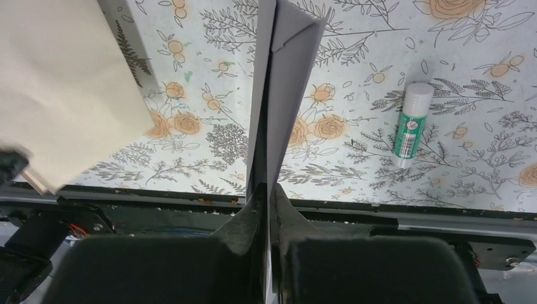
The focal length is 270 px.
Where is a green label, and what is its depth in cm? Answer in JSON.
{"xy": [411, 123], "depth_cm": 23.1}
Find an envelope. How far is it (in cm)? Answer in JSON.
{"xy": [75, 113], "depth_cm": 19.4}
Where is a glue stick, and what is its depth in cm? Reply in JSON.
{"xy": [418, 96], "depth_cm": 21.5}
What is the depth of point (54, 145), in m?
0.189
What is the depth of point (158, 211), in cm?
41.0
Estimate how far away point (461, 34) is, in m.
0.197
